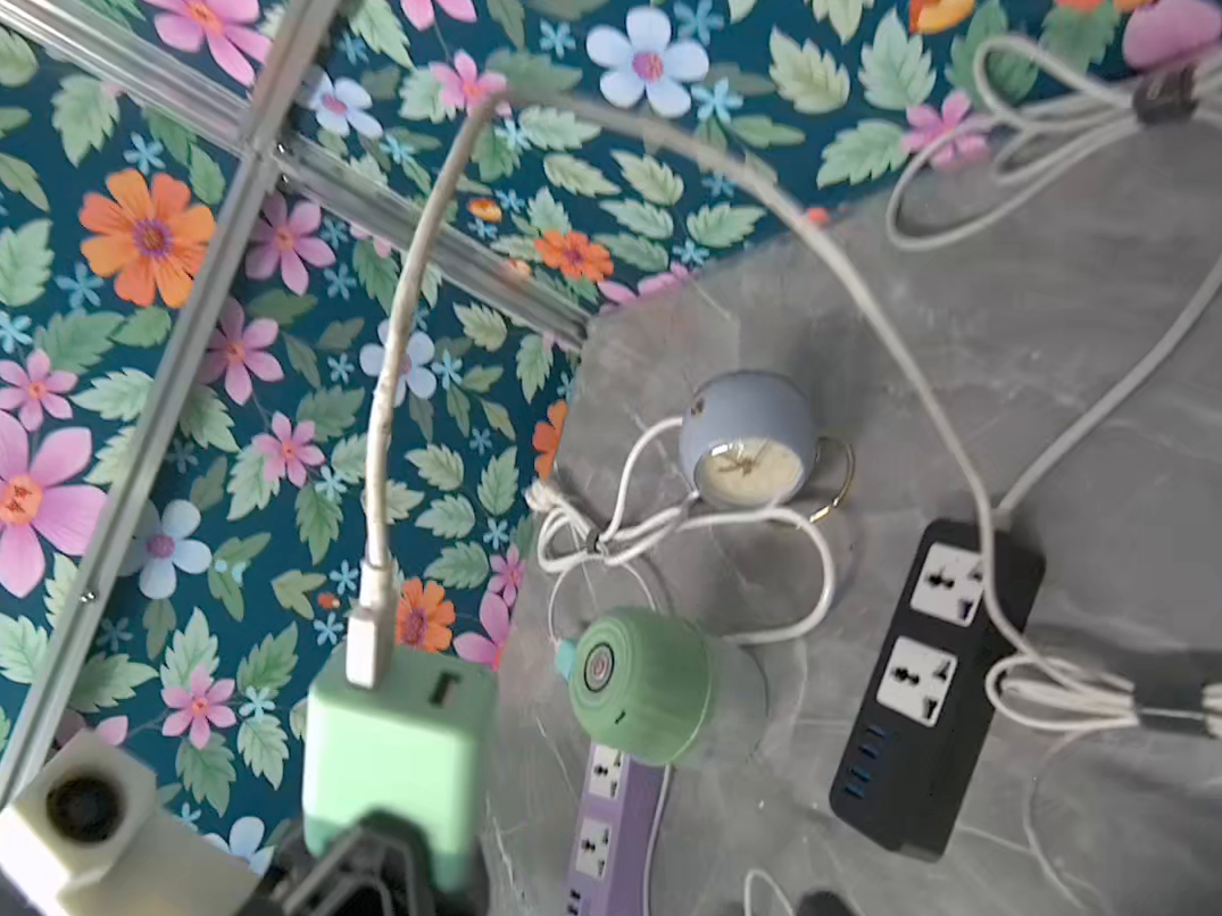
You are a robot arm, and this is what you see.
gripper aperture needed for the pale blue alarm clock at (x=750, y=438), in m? Looks like 0.082 m.
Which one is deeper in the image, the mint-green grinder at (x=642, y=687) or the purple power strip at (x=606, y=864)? My answer is the purple power strip.
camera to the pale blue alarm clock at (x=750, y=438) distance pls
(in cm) That's 46.8 cm.
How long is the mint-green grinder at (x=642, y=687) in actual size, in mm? Best guess, 125 mm.
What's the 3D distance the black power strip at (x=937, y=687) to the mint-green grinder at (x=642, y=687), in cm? Around 14.9 cm, point to point.
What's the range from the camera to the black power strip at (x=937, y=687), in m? 0.378 m, roughly.
